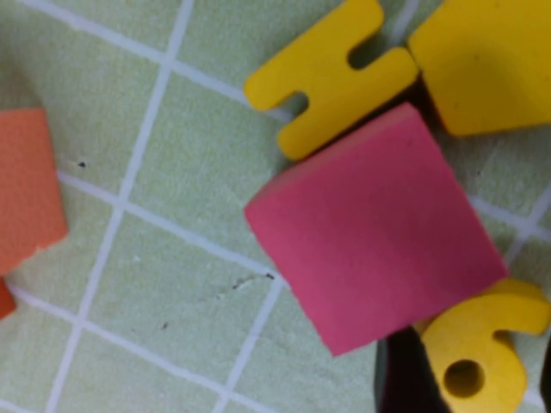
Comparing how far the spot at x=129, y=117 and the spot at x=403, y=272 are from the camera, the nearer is the spot at x=403, y=272.
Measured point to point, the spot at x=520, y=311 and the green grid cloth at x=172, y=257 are 98 millimeters apart.
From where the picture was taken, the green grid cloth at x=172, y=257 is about 162 millimeters away.
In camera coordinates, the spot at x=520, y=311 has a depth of 128 millimeters.
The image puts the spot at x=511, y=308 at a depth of 128 millimeters.
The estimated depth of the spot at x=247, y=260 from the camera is 158 millimeters.
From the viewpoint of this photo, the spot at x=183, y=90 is 148 millimeters away.
